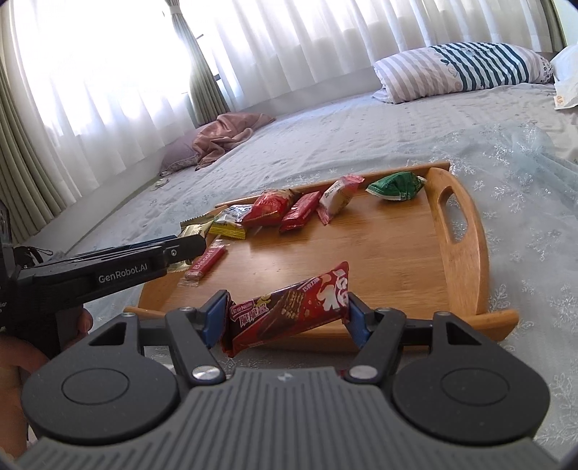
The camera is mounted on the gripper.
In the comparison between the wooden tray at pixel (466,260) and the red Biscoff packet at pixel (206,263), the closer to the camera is the wooden tray.
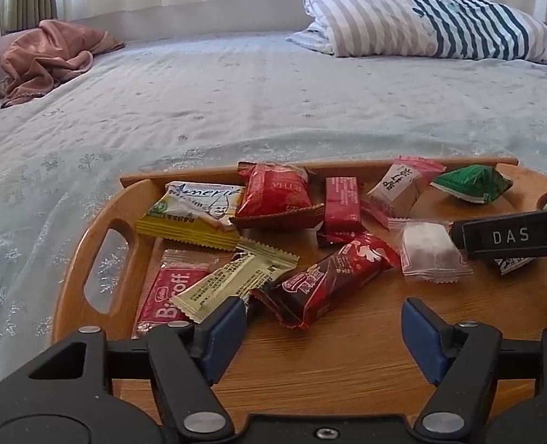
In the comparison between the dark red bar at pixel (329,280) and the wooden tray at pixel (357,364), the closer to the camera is the wooden tray.
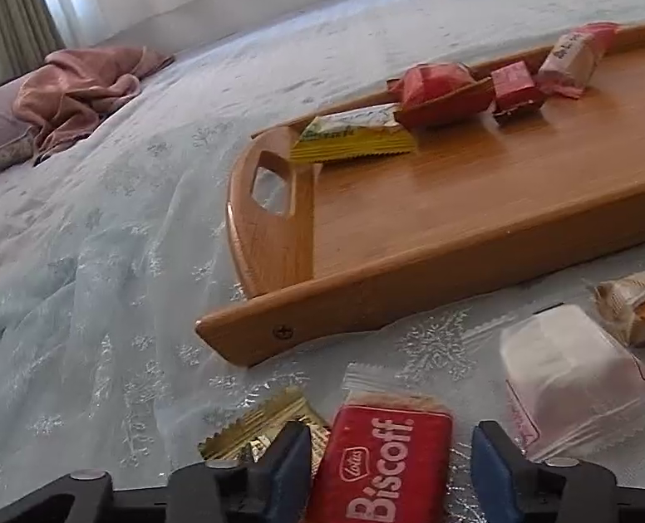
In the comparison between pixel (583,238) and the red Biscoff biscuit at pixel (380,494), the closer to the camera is the red Biscoff biscuit at pixel (380,494).
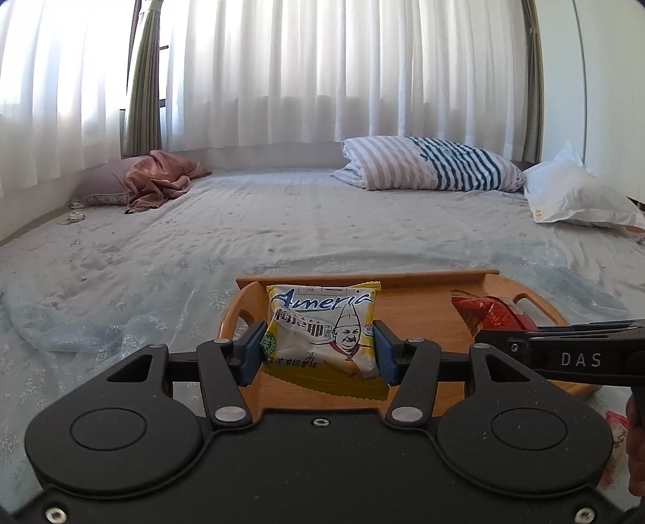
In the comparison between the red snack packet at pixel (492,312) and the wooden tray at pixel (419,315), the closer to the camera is the red snack packet.
